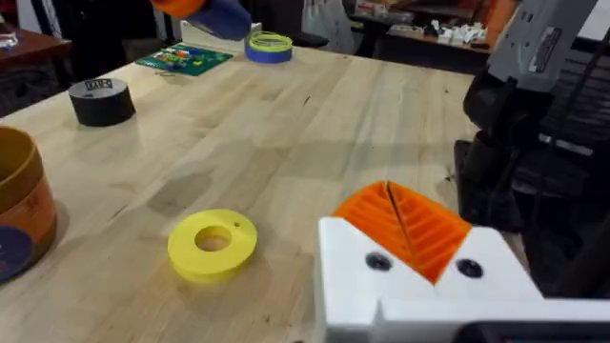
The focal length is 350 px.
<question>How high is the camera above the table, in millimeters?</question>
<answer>The camera is at 282 millimeters.</answer>
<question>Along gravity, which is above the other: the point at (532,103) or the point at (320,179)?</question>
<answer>It's the point at (532,103).</answer>
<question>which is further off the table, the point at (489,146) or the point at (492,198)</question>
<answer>The point at (489,146) is higher.</answer>
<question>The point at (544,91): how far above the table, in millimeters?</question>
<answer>It's 149 millimeters up.</answer>
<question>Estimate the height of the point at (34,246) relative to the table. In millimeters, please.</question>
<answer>Its height is 22 millimeters.</answer>
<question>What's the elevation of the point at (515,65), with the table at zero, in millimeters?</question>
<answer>Its height is 173 millimeters.</answer>
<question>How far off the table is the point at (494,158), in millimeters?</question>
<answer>It's 62 millimeters up.</answer>
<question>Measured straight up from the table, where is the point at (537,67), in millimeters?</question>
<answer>Its height is 175 millimeters.</answer>
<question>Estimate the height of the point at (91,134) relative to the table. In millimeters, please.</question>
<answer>It's 0 millimeters up.</answer>
